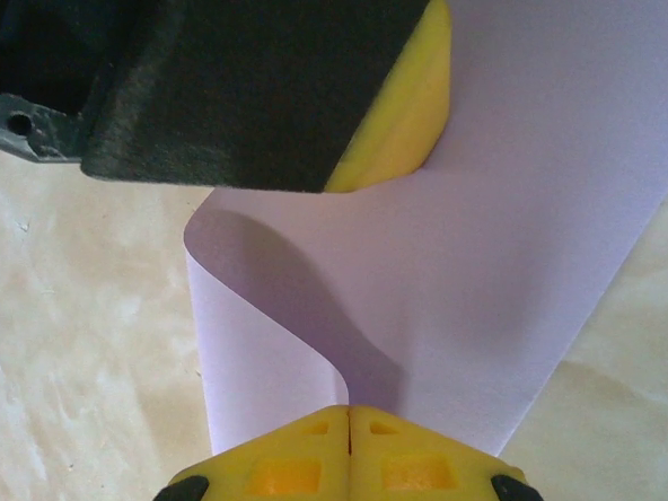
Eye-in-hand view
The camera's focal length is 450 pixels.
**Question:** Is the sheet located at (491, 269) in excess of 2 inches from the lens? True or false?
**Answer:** true

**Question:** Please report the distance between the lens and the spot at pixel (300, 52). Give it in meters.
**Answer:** Depth: 0.061 meters.

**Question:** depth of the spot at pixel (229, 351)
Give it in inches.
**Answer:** 5.0 inches or so.

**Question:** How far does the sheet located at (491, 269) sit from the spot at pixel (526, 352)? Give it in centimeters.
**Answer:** I'd say 1.9 centimeters.

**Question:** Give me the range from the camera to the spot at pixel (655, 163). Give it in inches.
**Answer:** About 3.3 inches from the camera.

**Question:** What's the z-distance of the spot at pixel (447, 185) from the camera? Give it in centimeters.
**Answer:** Approximately 10.2 centimeters.

